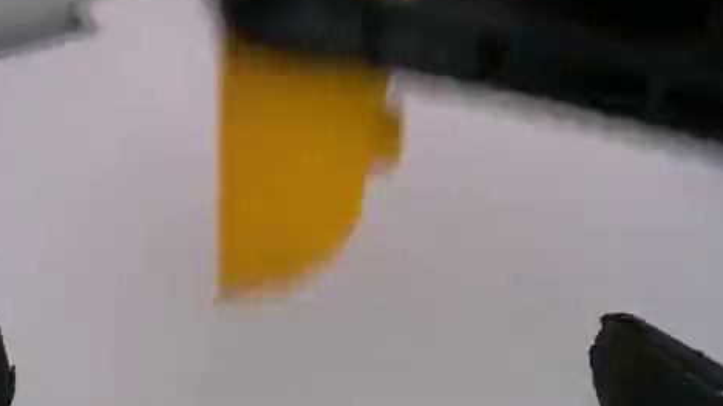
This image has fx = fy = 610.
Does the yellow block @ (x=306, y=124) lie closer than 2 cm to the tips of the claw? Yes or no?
no

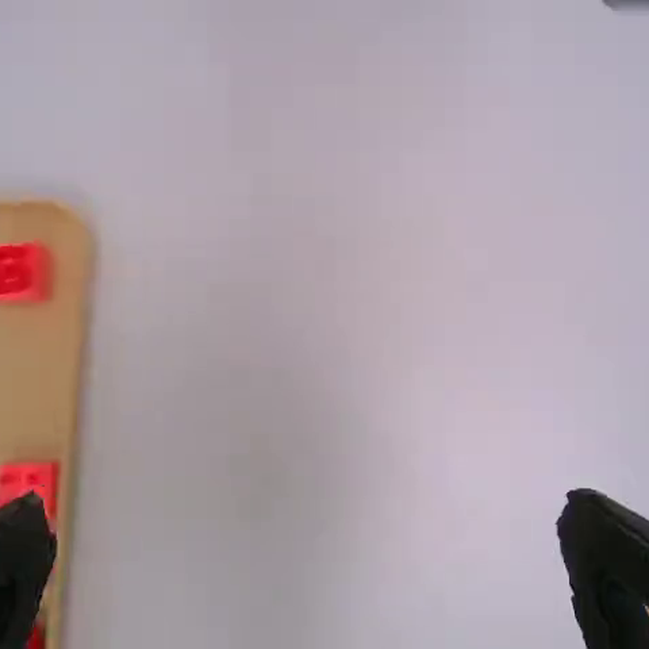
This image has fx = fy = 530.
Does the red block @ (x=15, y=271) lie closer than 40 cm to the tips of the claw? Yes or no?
yes

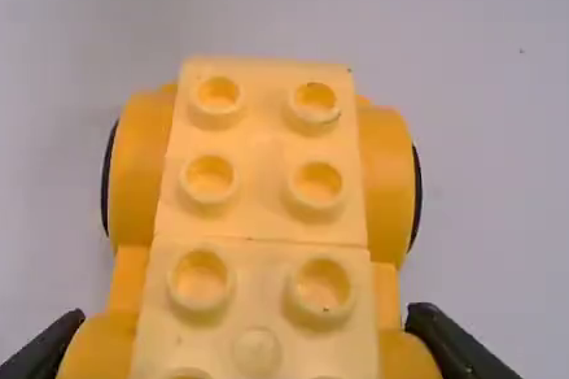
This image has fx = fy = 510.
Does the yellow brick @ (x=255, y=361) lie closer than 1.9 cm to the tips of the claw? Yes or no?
no

